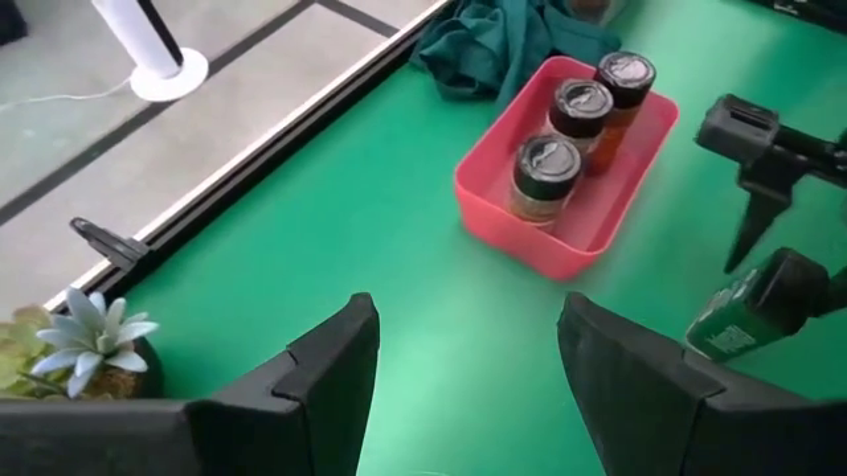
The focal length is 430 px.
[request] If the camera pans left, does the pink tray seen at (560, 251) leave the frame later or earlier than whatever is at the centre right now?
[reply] Earlier
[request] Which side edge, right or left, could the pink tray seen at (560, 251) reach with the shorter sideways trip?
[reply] Right
